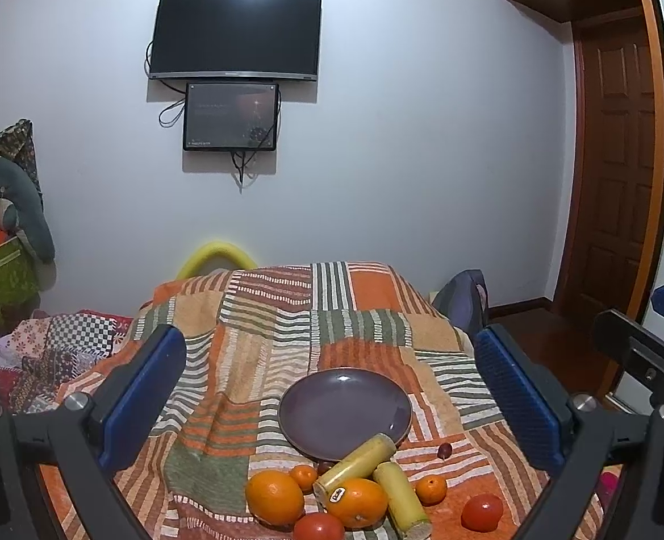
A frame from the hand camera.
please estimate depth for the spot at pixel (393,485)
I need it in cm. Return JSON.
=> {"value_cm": 34}
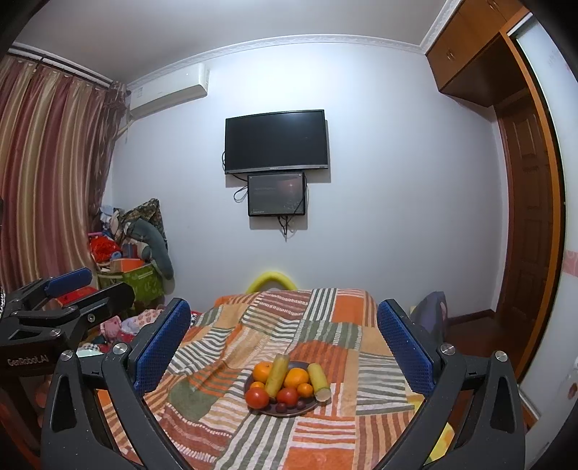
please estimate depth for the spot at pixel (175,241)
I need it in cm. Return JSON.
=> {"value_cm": 172}
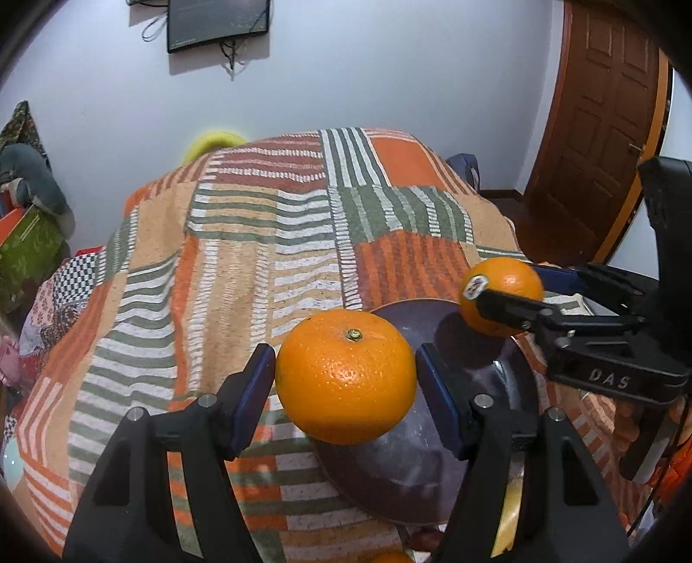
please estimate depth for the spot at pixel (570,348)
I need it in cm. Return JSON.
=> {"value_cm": 8}
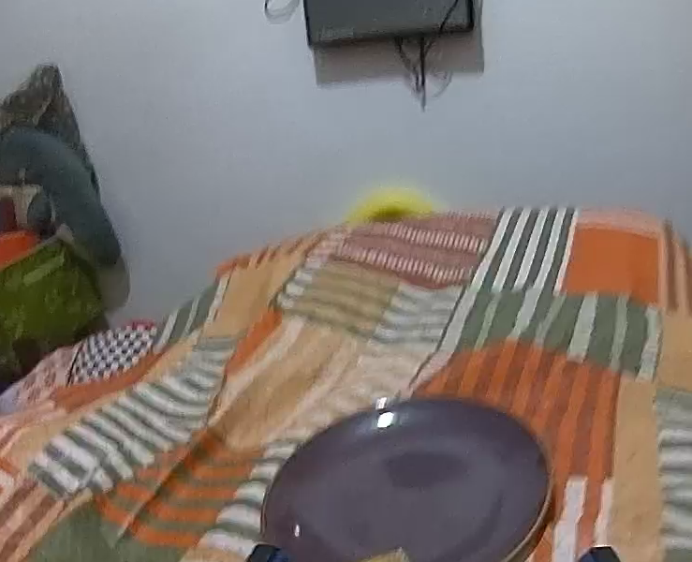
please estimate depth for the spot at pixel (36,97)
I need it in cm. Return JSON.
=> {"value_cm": 155}
